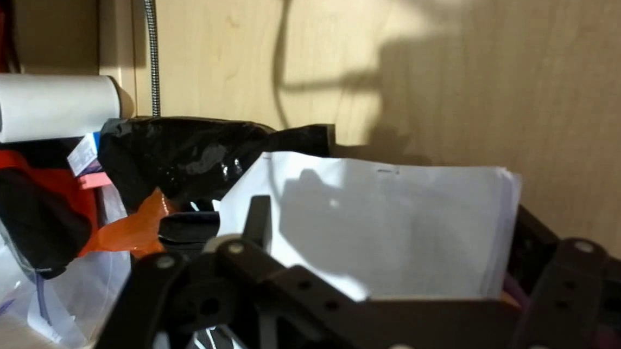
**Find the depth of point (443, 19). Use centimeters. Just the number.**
20.2

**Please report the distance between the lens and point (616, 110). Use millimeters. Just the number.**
161

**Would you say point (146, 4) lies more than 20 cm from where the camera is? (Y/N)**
Y

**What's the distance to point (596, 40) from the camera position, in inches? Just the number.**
6.4

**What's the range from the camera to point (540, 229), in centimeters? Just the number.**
13.0

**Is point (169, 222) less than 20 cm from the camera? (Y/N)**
N

